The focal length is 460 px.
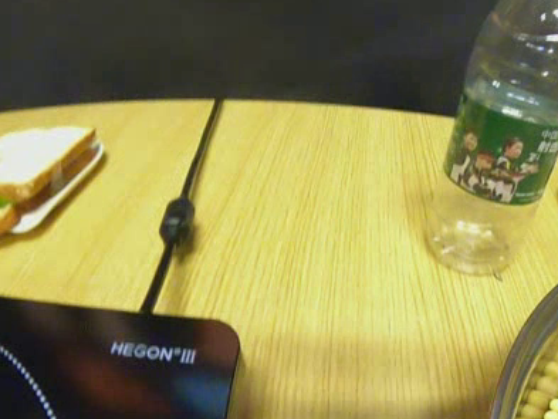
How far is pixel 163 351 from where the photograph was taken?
147mm

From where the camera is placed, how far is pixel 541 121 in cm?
16.3

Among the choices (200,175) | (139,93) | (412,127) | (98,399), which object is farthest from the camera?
(139,93)

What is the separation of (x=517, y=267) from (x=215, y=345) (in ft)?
0.628

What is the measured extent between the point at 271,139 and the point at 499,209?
0.759 ft

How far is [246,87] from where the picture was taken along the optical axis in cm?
52.2

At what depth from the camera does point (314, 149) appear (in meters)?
0.370

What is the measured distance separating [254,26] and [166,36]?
0.105 metres

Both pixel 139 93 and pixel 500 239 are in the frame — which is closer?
pixel 500 239

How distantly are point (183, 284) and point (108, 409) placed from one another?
0.388 ft

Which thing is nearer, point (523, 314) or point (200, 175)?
point (523, 314)

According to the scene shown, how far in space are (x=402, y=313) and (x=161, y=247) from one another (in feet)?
0.482

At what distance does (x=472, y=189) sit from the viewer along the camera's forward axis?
0.632ft

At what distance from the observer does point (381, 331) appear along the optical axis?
20.8 cm

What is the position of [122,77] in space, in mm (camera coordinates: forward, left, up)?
(530, 205, 190)

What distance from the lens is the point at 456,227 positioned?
0.220 metres

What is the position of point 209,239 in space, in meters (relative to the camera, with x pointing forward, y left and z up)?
(0.273, 0.042, -0.019)

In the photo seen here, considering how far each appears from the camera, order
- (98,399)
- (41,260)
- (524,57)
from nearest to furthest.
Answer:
(98,399)
(524,57)
(41,260)

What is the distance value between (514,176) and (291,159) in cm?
20.1

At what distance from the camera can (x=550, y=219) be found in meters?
0.285

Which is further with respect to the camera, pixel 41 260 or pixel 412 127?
pixel 412 127

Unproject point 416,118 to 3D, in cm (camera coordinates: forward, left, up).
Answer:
(44.0, -13.4, 10.8)

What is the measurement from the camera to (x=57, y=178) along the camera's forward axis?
0.997 ft
